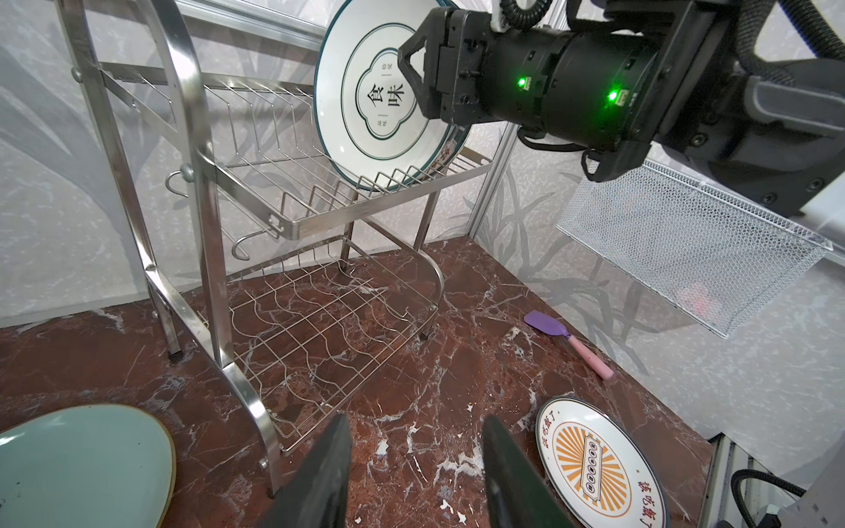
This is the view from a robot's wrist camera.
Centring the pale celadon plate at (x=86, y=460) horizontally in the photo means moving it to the right.
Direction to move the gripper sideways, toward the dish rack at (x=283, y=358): left.
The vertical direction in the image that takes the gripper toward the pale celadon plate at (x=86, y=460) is down.
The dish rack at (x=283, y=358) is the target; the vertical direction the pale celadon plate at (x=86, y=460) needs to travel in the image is up.
